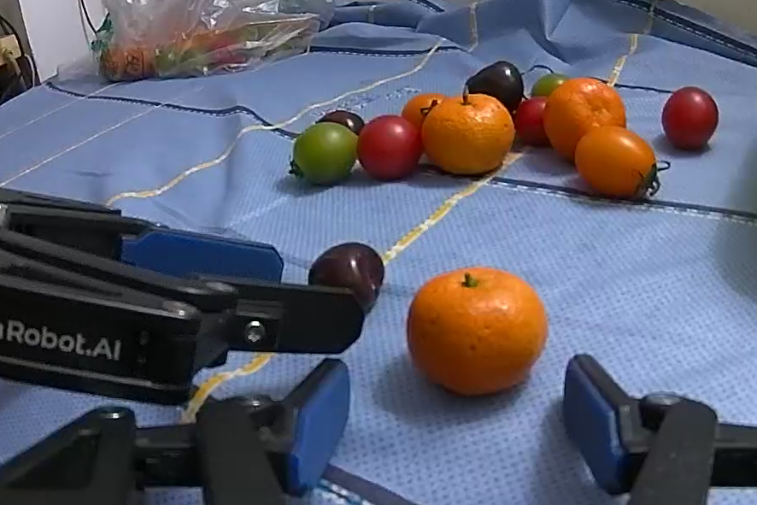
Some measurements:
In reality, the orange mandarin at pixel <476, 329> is 3.6 centimetres wide.
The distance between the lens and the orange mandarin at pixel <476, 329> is 15.6 centimetres.
